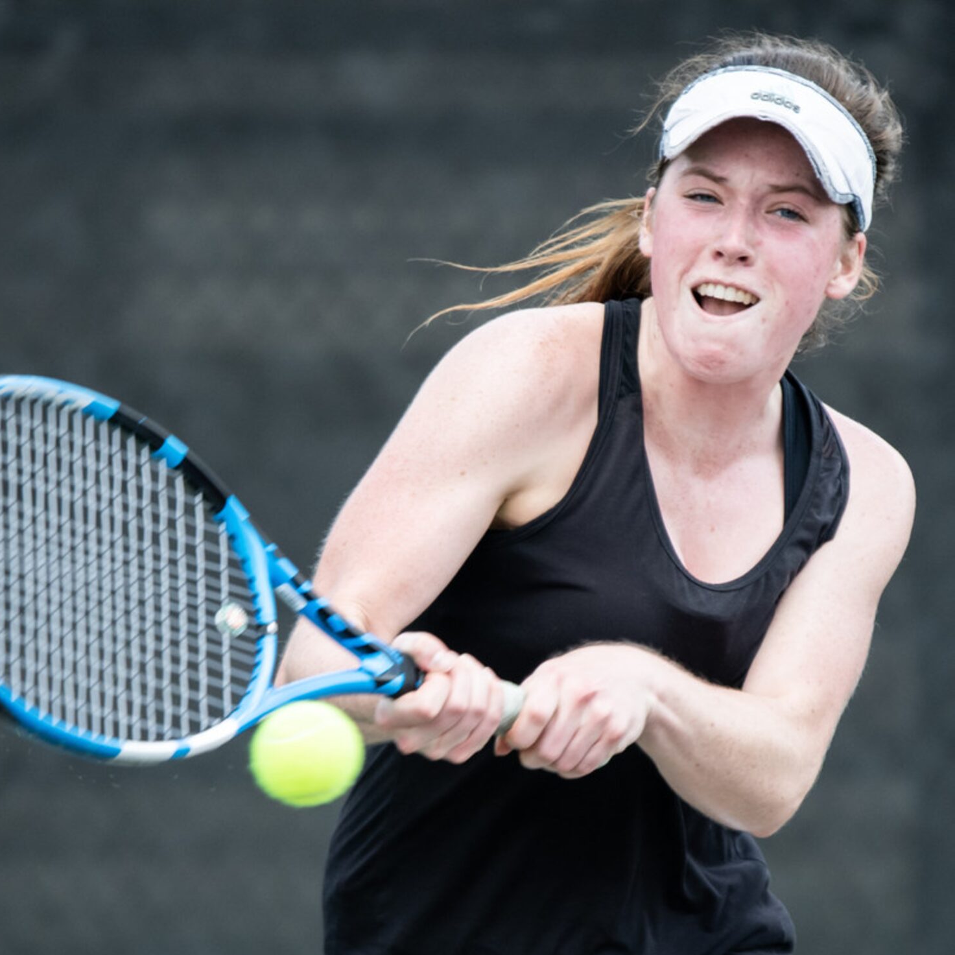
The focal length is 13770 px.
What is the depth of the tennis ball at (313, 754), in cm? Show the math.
Edge pixels: (248, 754), (365, 754)
Actual span ≈ 7.6 cm
Span in pixels = 365 - 248 = 117 px
Distance from the camera = focal length × actual span / span in pixels = 13770 × 7.6 / 117 = 894.5 cm
